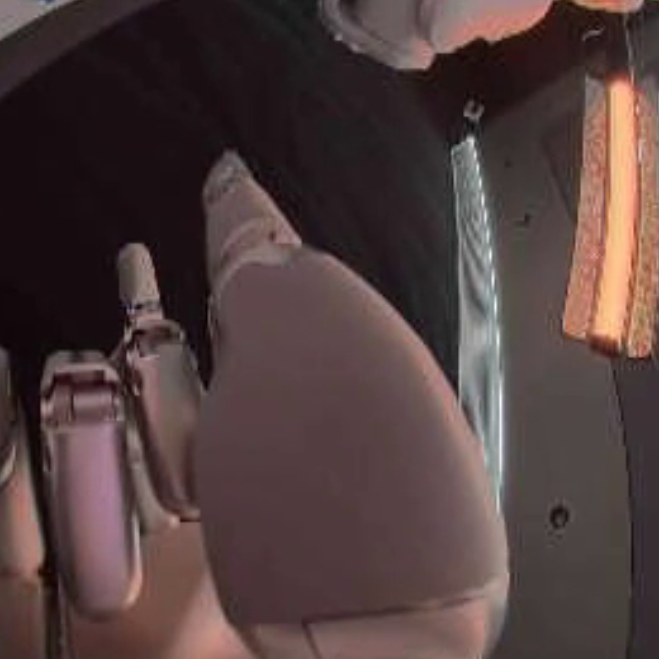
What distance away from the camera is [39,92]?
0.821ft

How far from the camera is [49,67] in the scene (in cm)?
25.8

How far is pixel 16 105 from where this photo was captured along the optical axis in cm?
22.6

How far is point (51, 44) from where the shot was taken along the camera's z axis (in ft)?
0.77

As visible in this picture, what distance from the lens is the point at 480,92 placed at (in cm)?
232.2
